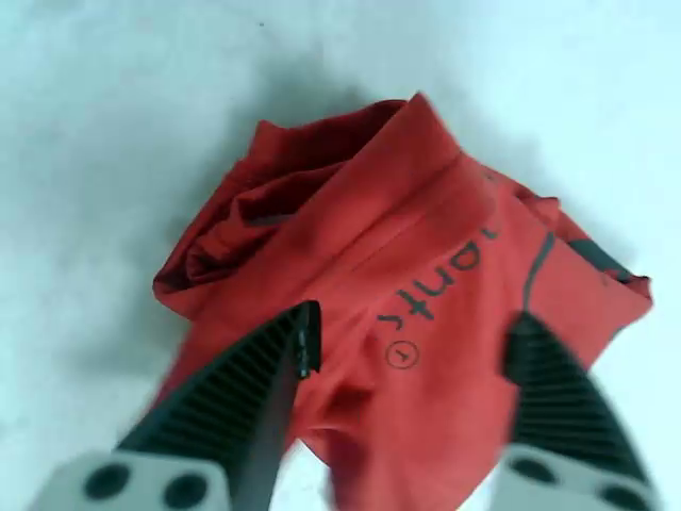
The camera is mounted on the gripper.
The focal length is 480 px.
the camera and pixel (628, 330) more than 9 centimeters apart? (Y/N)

Y

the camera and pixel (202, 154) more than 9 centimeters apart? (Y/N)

Y

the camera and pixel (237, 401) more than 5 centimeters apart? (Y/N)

Y

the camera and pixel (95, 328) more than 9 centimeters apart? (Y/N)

Y

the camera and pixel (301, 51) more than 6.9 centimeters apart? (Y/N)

Y

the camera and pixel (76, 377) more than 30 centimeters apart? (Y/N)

N

